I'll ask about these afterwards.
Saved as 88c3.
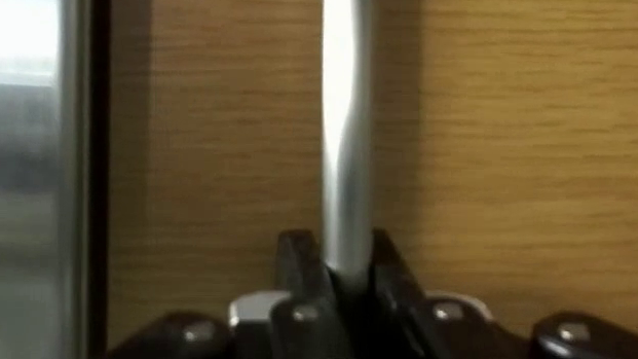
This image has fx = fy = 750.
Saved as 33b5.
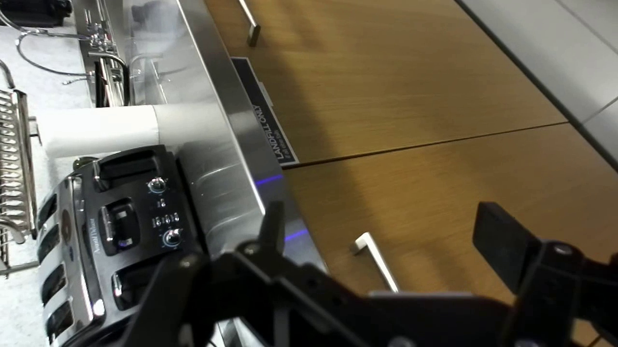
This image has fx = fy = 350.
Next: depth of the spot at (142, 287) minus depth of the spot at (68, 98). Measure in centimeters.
around -66.8 centimetres

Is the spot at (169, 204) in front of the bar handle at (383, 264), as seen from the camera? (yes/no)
no

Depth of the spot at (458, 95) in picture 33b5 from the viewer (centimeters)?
around 69.2 centimetres

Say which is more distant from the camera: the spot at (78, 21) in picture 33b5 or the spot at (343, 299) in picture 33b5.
the spot at (78, 21) in picture 33b5

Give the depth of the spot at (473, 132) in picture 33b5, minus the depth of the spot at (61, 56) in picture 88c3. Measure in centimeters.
47.5 centimetres

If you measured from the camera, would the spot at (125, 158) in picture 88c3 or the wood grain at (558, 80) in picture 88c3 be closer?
the spot at (125, 158) in picture 88c3

